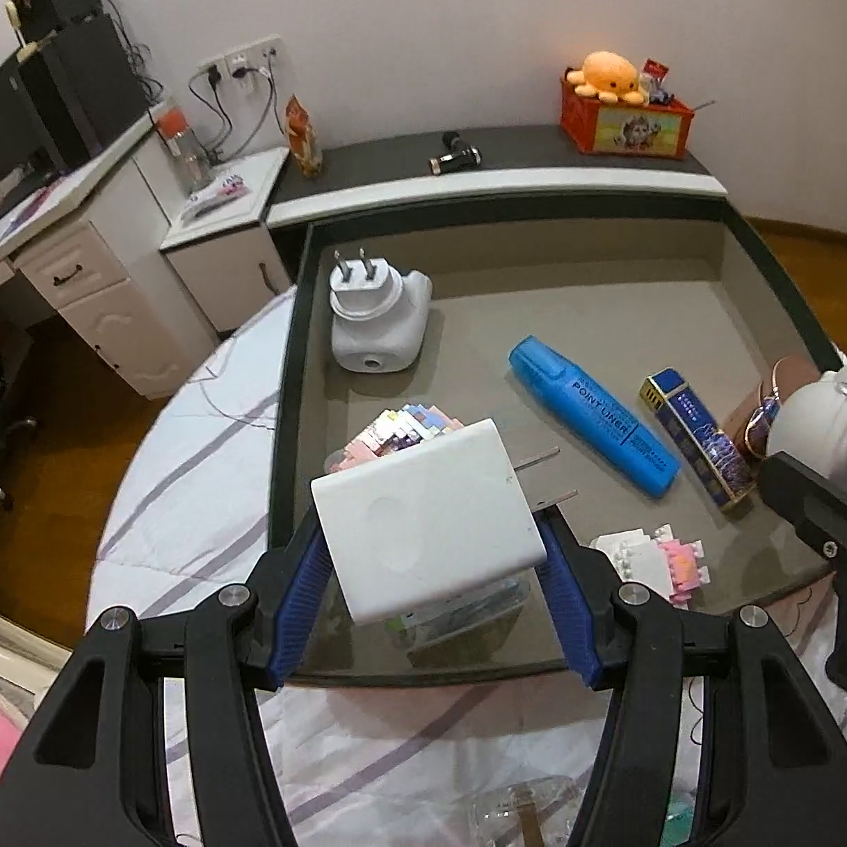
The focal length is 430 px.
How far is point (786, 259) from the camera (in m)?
1.205
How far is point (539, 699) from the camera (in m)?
0.144
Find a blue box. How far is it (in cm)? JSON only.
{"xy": [697, 441], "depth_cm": 17.5}
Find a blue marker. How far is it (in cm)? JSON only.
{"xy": [593, 416], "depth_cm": 19.0}
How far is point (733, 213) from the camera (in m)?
0.211
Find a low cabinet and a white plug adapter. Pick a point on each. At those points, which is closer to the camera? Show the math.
Low cabinet: at (496, 173), depth ≈ 88.1 cm
White plug adapter: at (374, 319), depth ≈ 20.3 cm
Depths: 20.3 < 88.1
Closer to the camera: white plug adapter
